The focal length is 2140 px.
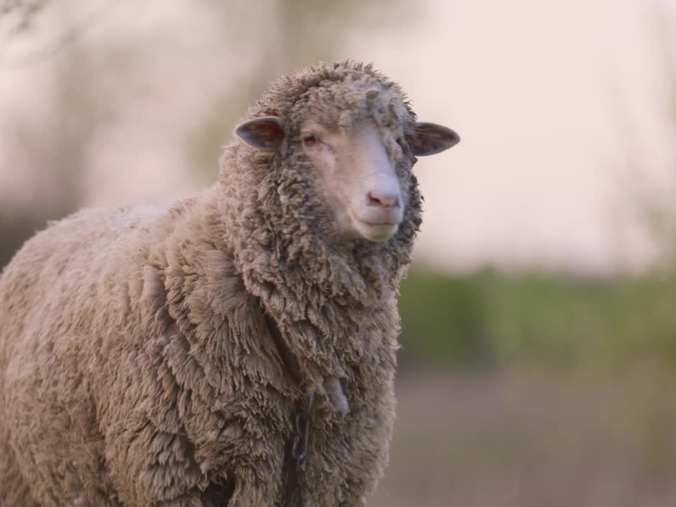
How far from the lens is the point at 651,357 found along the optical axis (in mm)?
27000

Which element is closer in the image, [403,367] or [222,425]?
[222,425]

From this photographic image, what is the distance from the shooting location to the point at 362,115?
277 inches

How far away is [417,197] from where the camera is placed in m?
7.41

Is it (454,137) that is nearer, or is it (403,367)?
(454,137)

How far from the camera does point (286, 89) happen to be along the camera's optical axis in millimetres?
7410

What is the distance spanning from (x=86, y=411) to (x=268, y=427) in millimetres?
958

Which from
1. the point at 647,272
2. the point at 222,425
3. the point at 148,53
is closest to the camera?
the point at 222,425

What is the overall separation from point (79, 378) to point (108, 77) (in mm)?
34374

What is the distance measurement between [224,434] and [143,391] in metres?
0.40

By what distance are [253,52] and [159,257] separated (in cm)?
3465

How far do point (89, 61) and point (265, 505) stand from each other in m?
35.3

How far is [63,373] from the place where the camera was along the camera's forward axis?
807cm

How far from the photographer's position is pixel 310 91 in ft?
23.9

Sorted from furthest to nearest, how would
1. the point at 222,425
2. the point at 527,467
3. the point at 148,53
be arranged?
1. the point at 148,53
2. the point at 527,467
3. the point at 222,425

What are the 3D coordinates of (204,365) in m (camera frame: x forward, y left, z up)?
(7.18, 0.45, -0.38)

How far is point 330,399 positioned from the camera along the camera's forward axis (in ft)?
24.1

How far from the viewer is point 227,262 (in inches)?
293

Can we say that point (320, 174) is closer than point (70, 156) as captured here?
Yes

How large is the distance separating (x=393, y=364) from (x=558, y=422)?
79.8ft

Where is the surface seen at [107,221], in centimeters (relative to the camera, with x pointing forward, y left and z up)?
(936, 101, 14)

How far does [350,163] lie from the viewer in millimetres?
6910

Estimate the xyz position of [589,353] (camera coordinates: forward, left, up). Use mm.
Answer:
(28044, -3286, -1304)
